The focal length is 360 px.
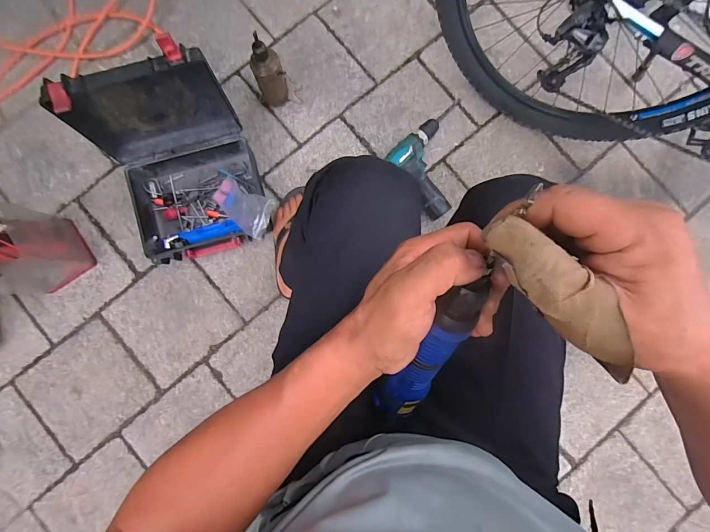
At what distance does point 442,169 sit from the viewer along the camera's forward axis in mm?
899

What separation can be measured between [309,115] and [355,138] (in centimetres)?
12.6

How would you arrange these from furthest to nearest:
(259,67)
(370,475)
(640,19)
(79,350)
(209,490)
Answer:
(79,350) → (259,67) → (640,19) → (370,475) → (209,490)

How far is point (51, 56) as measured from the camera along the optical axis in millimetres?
867

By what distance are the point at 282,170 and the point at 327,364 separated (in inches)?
28.00

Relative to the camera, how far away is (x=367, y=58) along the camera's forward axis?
2.984 ft

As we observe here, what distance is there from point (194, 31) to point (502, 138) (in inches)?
32.07

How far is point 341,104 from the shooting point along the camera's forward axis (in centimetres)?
90.4

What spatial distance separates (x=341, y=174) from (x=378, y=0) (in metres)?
0.76

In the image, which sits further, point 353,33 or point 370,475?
point 353,33

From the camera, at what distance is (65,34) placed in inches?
34.79

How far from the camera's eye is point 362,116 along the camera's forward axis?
899 mm

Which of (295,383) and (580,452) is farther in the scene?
(580,452)

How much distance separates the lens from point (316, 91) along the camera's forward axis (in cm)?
90.1

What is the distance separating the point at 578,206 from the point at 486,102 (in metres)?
0.83

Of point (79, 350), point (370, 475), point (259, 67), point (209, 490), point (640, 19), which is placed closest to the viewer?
point (209, 490)

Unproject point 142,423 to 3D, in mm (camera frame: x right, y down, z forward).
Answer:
(-483, 358, 825)

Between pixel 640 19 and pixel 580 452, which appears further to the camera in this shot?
pixel 580 452

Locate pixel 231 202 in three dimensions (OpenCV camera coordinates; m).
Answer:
(-0.280, -0.145, 0.823)

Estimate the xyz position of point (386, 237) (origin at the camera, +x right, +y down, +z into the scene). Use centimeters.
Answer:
(3.6, -3.3, 41.8)

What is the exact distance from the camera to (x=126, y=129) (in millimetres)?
735

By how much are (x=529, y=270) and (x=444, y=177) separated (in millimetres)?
743

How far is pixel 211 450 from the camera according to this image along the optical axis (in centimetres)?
27.0
